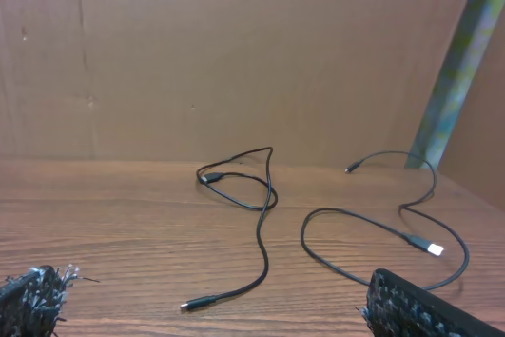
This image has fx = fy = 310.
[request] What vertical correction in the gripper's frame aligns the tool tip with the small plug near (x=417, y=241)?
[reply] Down 0.195 m.
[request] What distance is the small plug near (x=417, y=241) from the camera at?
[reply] 0.424 m.
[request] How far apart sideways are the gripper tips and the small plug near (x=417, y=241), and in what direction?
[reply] Right 0.273 m.
